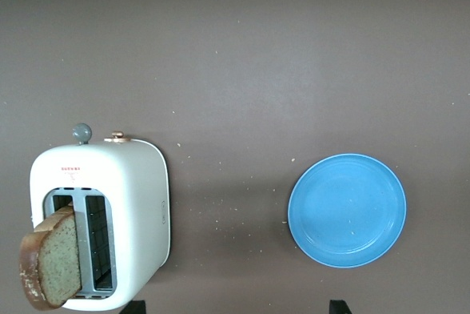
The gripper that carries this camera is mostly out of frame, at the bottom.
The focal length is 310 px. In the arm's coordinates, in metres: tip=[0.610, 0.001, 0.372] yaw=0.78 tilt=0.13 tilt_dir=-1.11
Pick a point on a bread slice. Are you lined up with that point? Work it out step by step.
Bread slice: pixel (49, 250)
Where the gripper would land: (261, 178)
Offset right in the picture: about -0.232 m
Offset up in the picture: about -0.039 m
Picture right, in the arm's axes = (cos(yaw), sin(yaw)) = (cos(0.78), sin(0.78)) = (0.711, 0.703)
Picture up, in the arm's axes = (-sin(yaw), cos(yaw)) = (-0.703, 0.711)
Move = offset right * picture right + offset up * picture up = -0.232 * (0.711, 0.703) + (-0.039) * (-0.703, 0.711) = (-0.138, -0.191) m
New position = tip + move = (0.610, 0.001) + (-0.138, -0.191) = (0.472, -0.190) m
Length of the move = sqrt((-0.138)^2 + (-0.191)^2) = 0.236 m
Lined up (within 0.02 m)? 0.236 >= 0.02, so no
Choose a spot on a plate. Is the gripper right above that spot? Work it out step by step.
Plate: pixel (347, 207)
Where the gripper would land: (261, 178)
Offset right in the picture: about 0.149 m
Offset up in the picture: about -0.052 m
Picture right, in the arm's axes = (cos(yaw), sin(yaw)) = (cos(0.78), sin(0.78)) = (0.711, 0.703)
Picture up, in the arm's axes = (-sin(yaw), cos(yaw)) = (-0.703, 0.711)
Move = offset right * picture right + offset up * picture up = 0.149 * (0.711, 0.703) + (-0.052) * (-0.703, 0.711) = (0.142, 0.068) m
New position = tip + move = (0.610, 0.001) + (0.142, 0.068) = (0.752, 0.069) m
Length of the move = sqrt(0.142^2 + 0.068^2) = 0.157 m
Lined up (within 0.02 m)? 0.157 >= 0.02, so no
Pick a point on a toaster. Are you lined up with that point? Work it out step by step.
Toaster: pixel (114, 178)
Where the gripper would land: (261, 178)
Offset right in the picture: about -0.175 m
Offset up in the picture: about 0.034 m
Picture right, in the arm's axes = (cos(yaw), sin(yaw)) = (cos(0.78), sin(0.78)) = (0.711, 0.703)
Picture up, in the arm's axes = (-sin(yaw), cos(yaw)) = (-0.703, 0.711)
Move = offset right * picture right + offset up * picture up = -0.175 * (0.711, 0.703) + 0.034 * (-0.703, 0.711) = (-0.148, -0.099) m
New position = tip + move = (0.610, 0.001) + (-0.148, -0.099) = (0.462, -0.098) m
Length of the move = sqrt((-0.148)^2 + (-0.099)^2) = 0.178 m
Lined up (within 0.02 m)? 0.178 >= 0.02, so no
